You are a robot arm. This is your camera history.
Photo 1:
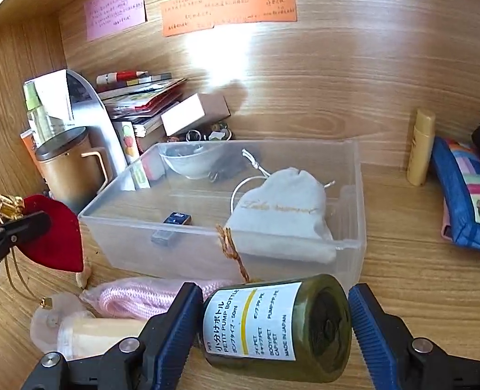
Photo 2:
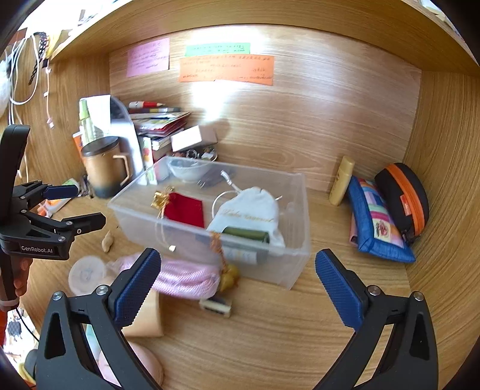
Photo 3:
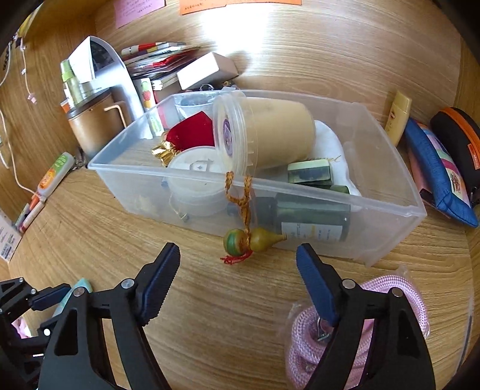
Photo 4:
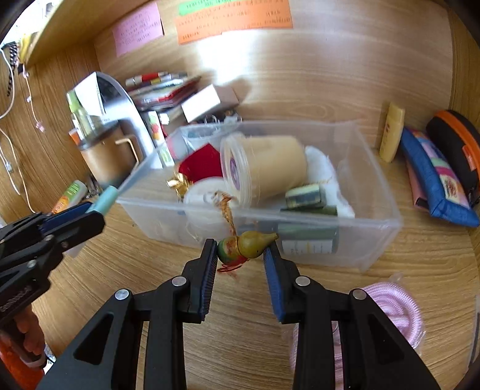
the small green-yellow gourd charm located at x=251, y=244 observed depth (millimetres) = 106
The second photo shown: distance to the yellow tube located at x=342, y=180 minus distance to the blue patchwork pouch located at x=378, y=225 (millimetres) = 101
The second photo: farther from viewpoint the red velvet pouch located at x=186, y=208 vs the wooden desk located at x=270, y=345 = red velvet pouch
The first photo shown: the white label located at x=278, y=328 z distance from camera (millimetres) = 83
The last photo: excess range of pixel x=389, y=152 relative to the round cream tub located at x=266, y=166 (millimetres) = 99
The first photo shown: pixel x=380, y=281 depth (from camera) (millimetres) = 225
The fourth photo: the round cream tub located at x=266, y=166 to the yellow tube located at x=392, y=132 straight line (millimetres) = 251
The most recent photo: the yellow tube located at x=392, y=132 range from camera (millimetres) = 222
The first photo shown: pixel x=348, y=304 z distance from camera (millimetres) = 99
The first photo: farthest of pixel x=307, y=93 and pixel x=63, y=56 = pixel x=63, y=56
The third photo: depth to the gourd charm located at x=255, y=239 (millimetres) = 116
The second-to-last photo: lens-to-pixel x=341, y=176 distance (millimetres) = 135
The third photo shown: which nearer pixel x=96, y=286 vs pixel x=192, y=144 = pixel x=96, y=286
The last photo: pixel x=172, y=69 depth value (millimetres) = 310
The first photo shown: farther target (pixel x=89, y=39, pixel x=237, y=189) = pixel x=89, y=39
